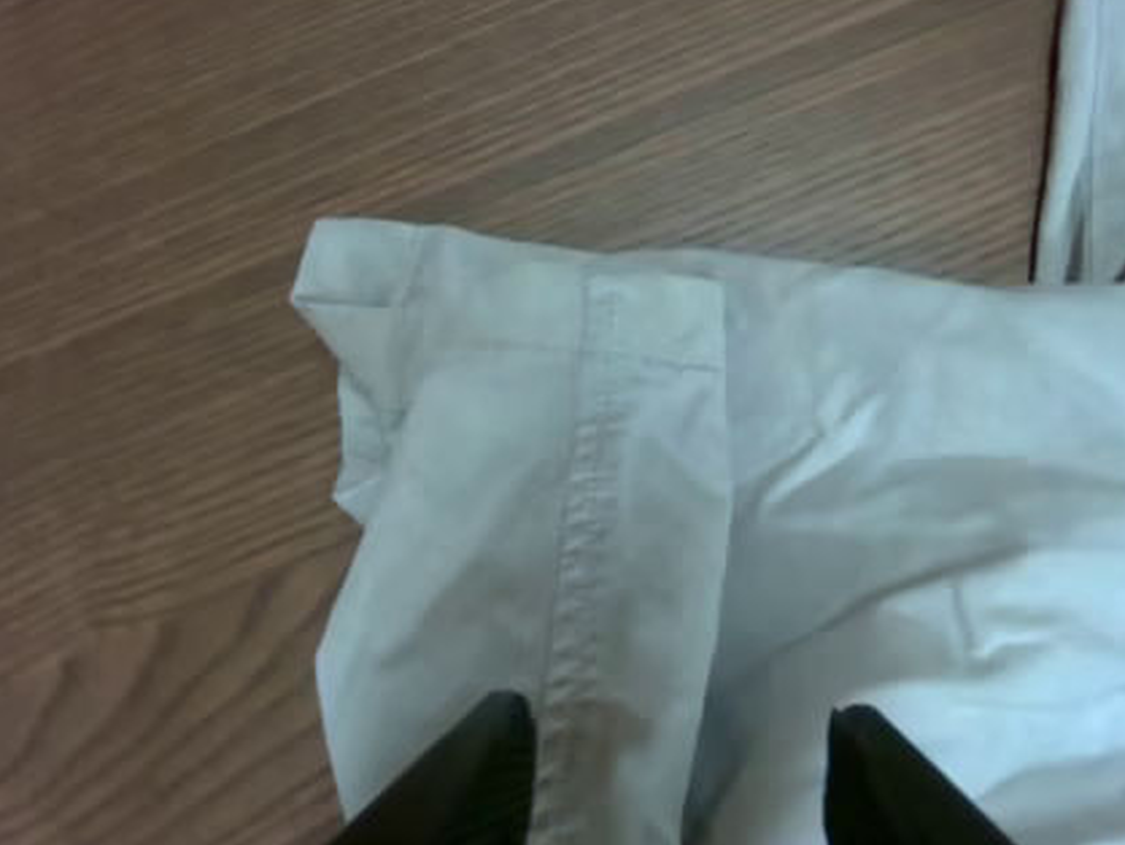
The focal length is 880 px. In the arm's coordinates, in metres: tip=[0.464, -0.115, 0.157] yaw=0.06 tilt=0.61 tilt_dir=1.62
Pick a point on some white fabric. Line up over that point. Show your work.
White fabric: at (1110, 522)
Going straight down, the gripper lands at: (675, 650)
Error right in the picture ≈ 0.104 m
Error up in the picture ≈ 0.030 m
Picture right, in the arm's axes = (cos(yaw), sin(yaw)) = (cos(0.06), sin(0.06)) = (0.998, 0.060)
Picture up, in the arm's axes = (-sin(yaw), cos(yaw)) = (-0.060, 0.998)
Move = error right × picture right + error up × picture up = 0.104 × (0.998, 0.060) + 0.030 × (-0.060, 0.998) = (0.102, 0.036) m
Goal = tip + move = (0.464, -0.115) + (0.102, 0.036) = (0.566, -0.079) m
Distance to move = √(0.102² + 0.036²) = 0.108 m
Lined up to begin with (within 0.02 m)? 0.108 ≥ 0.02, so no
